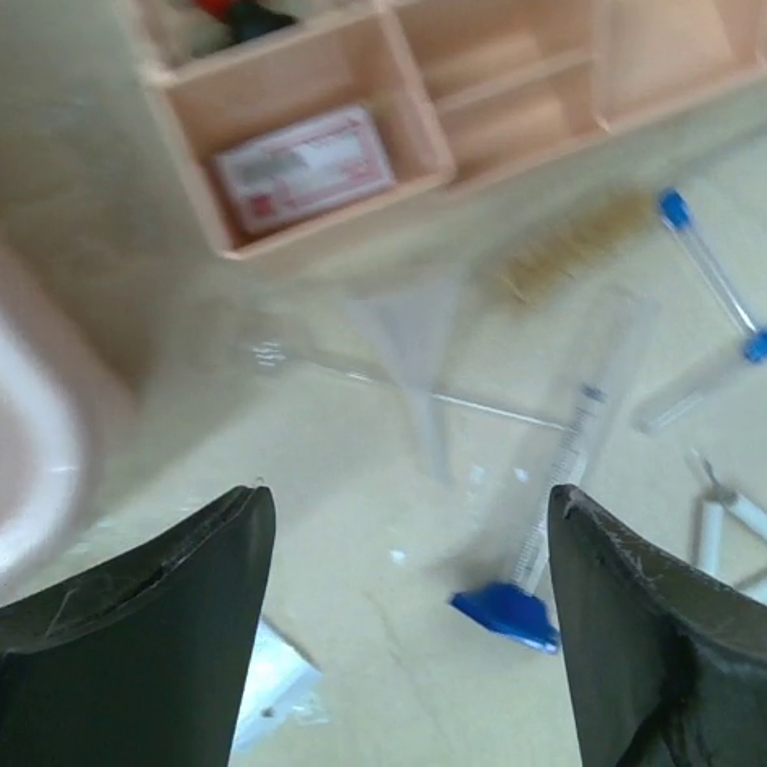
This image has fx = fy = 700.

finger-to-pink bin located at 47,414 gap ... 4 inches
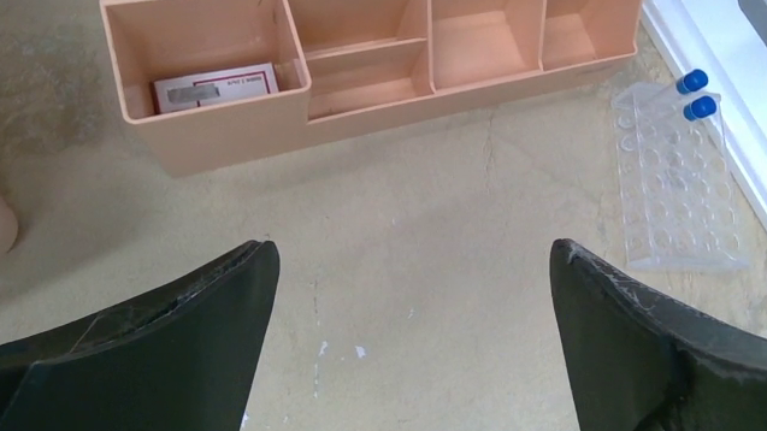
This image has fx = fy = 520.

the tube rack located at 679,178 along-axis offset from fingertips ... 7 inches
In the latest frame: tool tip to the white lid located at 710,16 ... 16 inches
